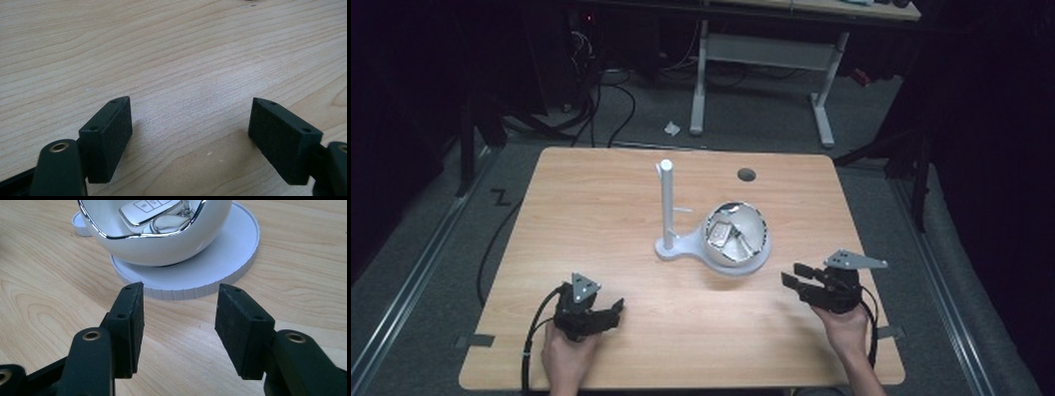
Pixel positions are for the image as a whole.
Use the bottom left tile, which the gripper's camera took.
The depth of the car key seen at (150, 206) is 230 millimetres.
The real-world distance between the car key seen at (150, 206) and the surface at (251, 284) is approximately 132 millimetres.
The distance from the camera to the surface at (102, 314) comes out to 211 millimetres.
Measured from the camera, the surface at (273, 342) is 74 millimetres away.
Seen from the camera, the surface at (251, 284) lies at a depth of 207 millimetres.
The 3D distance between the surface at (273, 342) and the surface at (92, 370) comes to 58 millimetres.
